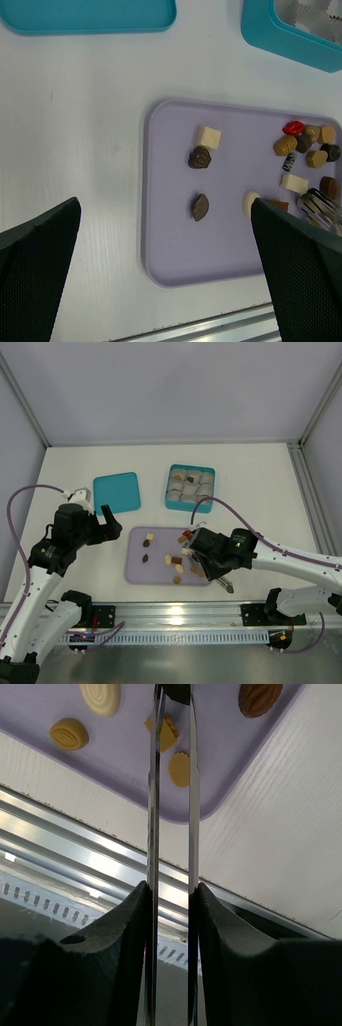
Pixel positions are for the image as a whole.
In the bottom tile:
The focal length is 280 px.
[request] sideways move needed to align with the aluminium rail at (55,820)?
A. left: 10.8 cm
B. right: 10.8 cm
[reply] A
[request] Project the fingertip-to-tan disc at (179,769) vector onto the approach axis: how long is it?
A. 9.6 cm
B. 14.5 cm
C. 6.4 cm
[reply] A
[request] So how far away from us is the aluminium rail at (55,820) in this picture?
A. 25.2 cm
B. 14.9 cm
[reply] A
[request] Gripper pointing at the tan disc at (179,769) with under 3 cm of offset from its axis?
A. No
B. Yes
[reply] B
